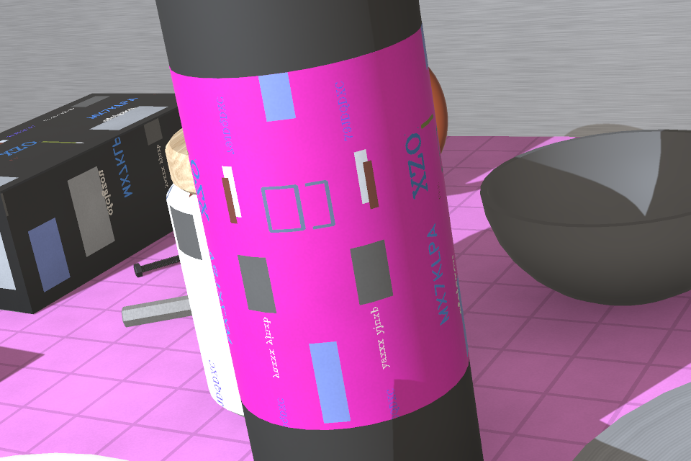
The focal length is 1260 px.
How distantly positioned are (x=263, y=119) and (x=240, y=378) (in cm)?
9.3

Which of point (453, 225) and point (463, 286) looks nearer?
point (463, 286)

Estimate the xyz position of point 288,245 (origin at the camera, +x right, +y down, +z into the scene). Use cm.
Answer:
(-1.6, 0.4, 35.9)

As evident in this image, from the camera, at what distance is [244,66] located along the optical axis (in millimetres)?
342

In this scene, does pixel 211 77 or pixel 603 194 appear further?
pixel 603 194

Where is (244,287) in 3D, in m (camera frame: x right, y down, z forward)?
(-0.030, 0.017, 0.373)

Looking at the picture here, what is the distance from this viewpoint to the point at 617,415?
43.8 cm

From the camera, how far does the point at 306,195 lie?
353 millimetres

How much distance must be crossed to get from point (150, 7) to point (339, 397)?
0.73 m

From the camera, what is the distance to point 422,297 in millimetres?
375

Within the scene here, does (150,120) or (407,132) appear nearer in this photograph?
(407,132)

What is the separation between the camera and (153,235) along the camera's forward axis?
0.68 meters

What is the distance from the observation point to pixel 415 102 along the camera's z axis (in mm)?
362

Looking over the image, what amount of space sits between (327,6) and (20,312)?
337mm

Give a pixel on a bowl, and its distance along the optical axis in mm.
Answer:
[599, 196], 578 mm

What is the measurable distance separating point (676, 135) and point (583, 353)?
13.2 centimetres

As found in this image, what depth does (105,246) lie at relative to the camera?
65.2 cm

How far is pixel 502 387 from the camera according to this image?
0.47 meters
